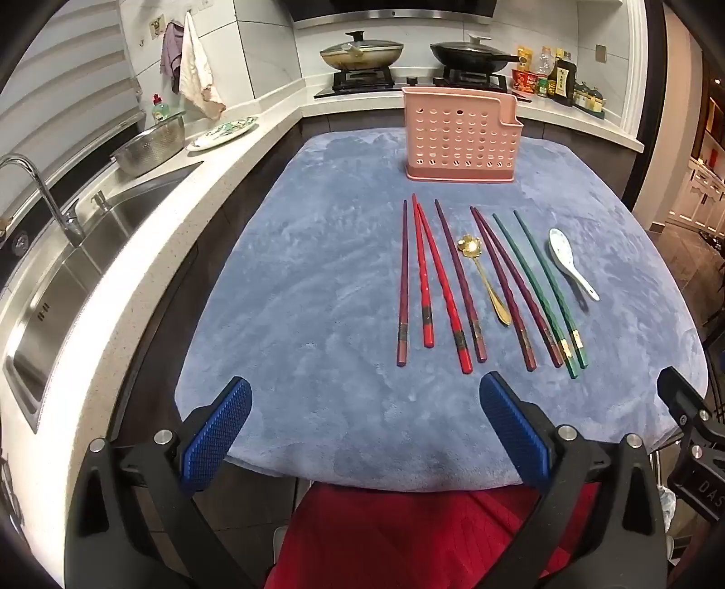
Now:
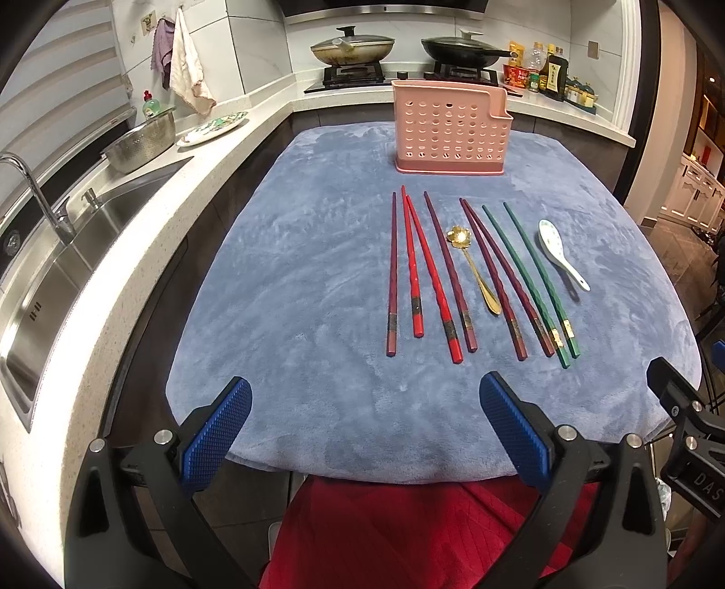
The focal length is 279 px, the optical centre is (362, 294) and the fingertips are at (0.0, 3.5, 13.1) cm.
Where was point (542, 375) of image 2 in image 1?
[550, 385]
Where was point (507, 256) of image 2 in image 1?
[517, 266]
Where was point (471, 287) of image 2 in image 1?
[482, 296]
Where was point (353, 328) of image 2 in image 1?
[364, 337]
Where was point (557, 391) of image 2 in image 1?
[564, 401]
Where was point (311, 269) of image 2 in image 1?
[321, 277]
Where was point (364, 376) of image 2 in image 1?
[374, 385]
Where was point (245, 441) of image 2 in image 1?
[254, 448]
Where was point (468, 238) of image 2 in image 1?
[478, 247]
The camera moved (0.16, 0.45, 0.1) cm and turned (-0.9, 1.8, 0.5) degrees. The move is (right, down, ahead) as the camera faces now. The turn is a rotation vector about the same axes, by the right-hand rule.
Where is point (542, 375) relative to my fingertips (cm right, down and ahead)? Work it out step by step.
Same point in image 1: (550, 385)
Lens distortion: too large to triangulate
Estimated depth ≈ 19.9 cm
Right of the camera ≈ 15.7 cm
Down from the camera ≈ 7.1 cm
From the fingertips = (right, down, depth) − fingertips = (15.7, 7.1, 19.9) − (0.0, 3.5, 13.1) = (15.7, 3.6, 6.8) cm
Would the fingertips close on that exact spot? no
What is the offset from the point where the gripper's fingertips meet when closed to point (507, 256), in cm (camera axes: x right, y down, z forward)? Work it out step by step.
Same point in image 1: (517, 266)
Lens distortion: too large to triangulate
Estimated depth ≈ 28.7 cm
Right of the camera ≈ 16.5 cm
Down from the camera ≈ -4.3 cm
From the fingertips = (right, down, depth) − fingertips = (16.5, -4.3, 28.7) − (0.0, 3.5, 13.1) = (16.5, -7.8, 15.6) cm
Would the fingertips close on that exact spot? no
